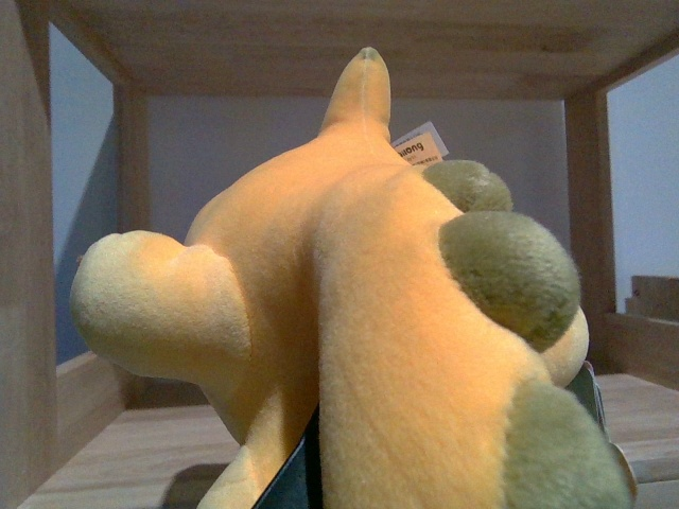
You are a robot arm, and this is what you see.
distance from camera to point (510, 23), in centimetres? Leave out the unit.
39.5
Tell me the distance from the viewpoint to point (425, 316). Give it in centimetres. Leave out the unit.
5.5
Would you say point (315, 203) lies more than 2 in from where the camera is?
Yes.
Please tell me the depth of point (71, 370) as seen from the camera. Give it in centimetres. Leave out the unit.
34.0
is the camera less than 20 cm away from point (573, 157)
No.
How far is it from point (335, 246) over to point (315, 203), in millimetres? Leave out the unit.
31
